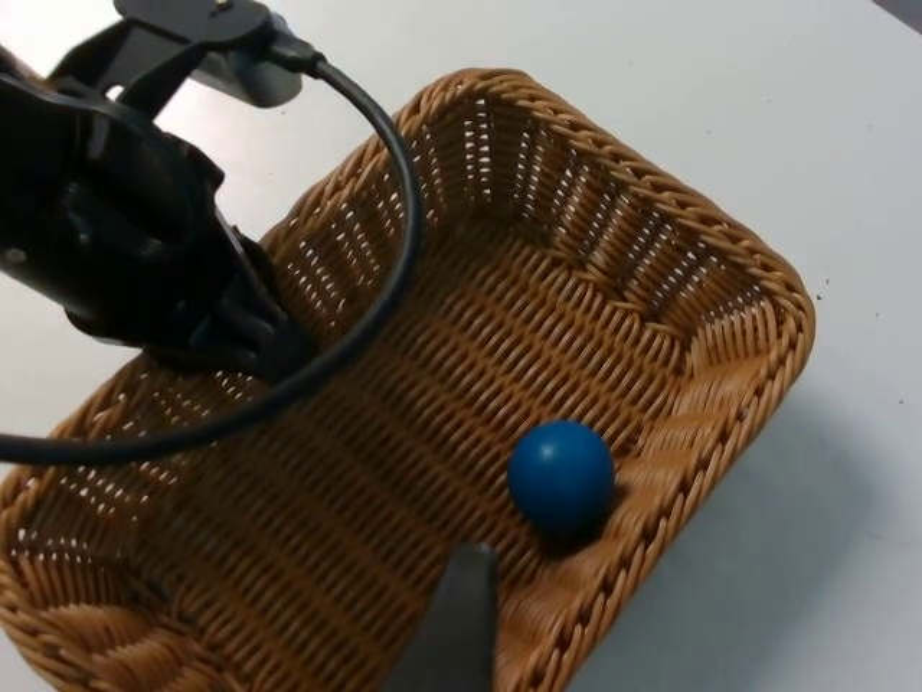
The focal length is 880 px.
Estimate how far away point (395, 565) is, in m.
0.363
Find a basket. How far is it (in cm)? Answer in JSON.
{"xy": [749, 309], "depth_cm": 36.2}
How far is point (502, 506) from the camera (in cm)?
37.1
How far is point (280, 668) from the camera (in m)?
0.349
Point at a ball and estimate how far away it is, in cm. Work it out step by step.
Position in the image: (561, 480)
Opposite edges: (526, 433), (603, 526)
Apparent size = √((603 − 526)² + (526 − 433)²) = 121 px
True size ≈ 4.7 cm
Distance from the camera = focal length × true size / apparent size = 880 × 4.7 / 121 = 34.2 cm
